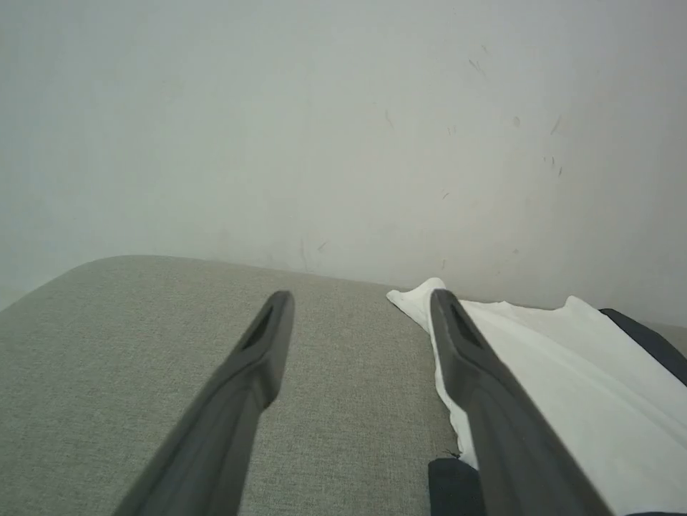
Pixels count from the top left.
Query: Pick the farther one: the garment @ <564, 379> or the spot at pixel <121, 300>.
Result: The spot at pixel <121, 300>.
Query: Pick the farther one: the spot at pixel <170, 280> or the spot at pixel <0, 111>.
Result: The spot at pixel <0, 111>.
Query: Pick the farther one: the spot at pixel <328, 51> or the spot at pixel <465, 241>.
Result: The spot at pixel <465, 241>.
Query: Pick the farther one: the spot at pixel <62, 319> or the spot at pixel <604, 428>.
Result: The spot at pixel <62, 319>.
